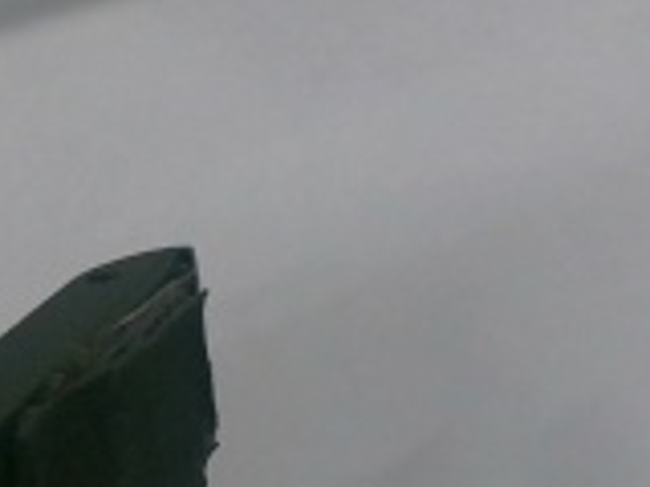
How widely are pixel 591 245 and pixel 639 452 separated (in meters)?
0.040

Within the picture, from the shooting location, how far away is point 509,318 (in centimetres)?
14.3

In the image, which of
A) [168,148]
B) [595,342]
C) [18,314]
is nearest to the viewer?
[595,342]

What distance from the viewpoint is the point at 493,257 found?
5.95 inches

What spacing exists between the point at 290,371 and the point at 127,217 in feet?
0.152

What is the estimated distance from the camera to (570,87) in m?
0.175

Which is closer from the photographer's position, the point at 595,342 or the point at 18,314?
the point at 595,342

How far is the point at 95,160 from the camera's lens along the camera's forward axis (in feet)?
0.589

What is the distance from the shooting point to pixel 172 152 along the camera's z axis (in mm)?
178

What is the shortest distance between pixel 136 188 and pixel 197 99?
0.082 ft

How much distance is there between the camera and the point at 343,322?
0.147 meters

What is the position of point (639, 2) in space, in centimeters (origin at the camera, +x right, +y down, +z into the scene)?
(6.9, -5.4, 19.0)

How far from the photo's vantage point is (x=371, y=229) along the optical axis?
0.522ft

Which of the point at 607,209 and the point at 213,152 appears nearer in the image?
the point at 607,209

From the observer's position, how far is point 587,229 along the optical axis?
15.2 centimetres

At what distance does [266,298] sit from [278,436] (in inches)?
1.04

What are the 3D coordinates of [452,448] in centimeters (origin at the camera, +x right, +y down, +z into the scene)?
(1.9, 3.1, 13.0)

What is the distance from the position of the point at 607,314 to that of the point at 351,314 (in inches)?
1.67

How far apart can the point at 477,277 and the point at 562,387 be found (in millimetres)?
26

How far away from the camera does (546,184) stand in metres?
0.160

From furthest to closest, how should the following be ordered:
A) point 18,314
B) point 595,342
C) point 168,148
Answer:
point 168,148
point 18,314
point 595,342

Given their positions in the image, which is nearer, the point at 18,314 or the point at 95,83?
the point at 18,314

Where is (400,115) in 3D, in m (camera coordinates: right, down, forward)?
(0.015, -0.025, 0.177)
